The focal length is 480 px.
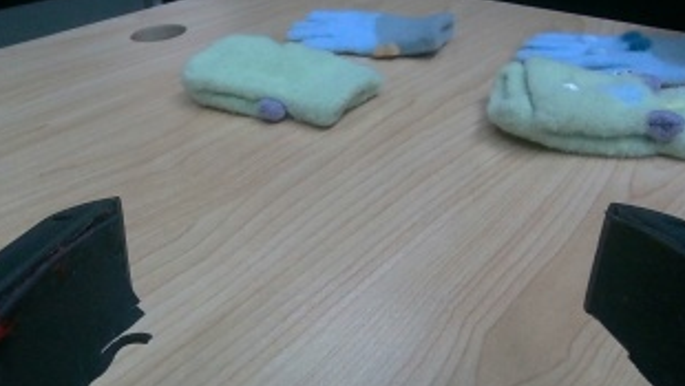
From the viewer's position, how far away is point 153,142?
263mm

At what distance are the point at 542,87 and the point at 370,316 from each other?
0.520 feet

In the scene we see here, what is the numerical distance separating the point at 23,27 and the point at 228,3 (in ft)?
4.431

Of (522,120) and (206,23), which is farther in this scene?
(206,23)

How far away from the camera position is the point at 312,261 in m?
0.184

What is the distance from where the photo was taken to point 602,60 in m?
0.314

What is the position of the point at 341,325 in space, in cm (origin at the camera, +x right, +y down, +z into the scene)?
(-0.1, 4.4, 15.9)

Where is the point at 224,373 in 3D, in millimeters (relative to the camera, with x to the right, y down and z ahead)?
(-36, 56, 144)

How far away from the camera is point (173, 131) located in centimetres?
27.4

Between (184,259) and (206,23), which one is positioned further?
(206,23)

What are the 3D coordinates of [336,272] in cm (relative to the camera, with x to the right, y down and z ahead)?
(-0.2, 3.0, 18.0)

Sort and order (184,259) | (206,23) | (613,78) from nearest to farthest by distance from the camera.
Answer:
1. (184,259)
2. (613,78)
3. (206,23)

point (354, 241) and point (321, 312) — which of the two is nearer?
point (321, 312)

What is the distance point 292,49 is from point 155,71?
0.113m

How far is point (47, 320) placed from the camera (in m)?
0.064

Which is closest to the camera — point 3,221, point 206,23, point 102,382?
point 102,382

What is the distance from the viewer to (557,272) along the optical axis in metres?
0.178

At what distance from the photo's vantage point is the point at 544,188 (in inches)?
8.66

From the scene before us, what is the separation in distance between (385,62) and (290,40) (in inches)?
3.48

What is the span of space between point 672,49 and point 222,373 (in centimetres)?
33.7

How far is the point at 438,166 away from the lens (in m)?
0.237

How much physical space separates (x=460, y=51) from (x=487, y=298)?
24.2 centimetres

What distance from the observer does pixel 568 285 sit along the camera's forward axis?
0.566ft
